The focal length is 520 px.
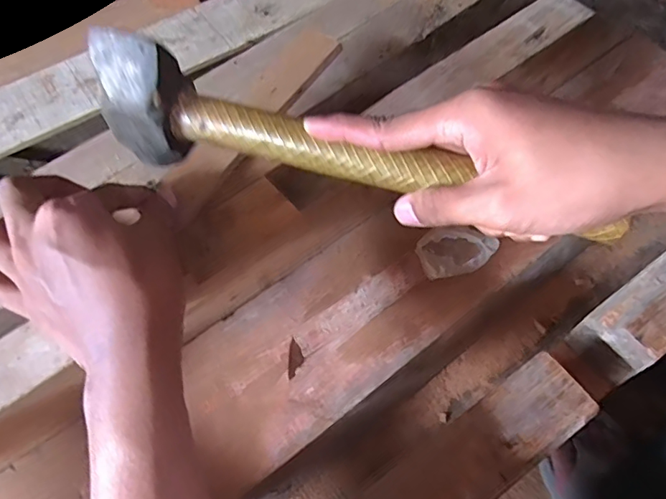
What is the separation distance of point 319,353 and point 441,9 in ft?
1.164

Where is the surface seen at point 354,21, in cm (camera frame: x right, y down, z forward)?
(2.2, -22.8, 51.6)

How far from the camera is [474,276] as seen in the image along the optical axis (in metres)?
0.426

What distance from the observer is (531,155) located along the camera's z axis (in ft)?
0.776

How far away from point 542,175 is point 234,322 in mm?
295

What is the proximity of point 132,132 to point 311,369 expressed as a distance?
0.715ft

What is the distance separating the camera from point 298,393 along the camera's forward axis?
39.5cm

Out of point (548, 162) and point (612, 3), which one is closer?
point (548, 162)

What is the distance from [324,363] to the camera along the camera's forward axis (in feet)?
1.341

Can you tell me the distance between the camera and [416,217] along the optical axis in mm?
289

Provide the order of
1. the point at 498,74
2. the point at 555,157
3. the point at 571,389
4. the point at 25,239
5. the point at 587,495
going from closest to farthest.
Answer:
the point at 555,157 < the point at 25,239 < the point at 571,389 < the point at 498,74 < the point at 587,495

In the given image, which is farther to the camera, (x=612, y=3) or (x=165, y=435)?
(x=612, y=3)

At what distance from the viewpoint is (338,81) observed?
487 mm

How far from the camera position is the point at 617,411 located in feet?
2.395

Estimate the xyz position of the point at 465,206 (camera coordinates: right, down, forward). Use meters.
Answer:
(0.067, -0.022, 0.261)

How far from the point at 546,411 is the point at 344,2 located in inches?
16.55

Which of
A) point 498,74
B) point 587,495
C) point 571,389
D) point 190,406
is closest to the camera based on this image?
point 571,389

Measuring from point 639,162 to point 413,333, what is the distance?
0.221 metres

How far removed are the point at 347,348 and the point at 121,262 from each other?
0.200 m

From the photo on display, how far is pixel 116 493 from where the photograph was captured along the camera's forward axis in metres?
0.229

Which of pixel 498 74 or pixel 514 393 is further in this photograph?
pixel 498 74

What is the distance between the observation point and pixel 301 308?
1.465 ft

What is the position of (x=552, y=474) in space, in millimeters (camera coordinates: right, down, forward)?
(275, 282, 646)
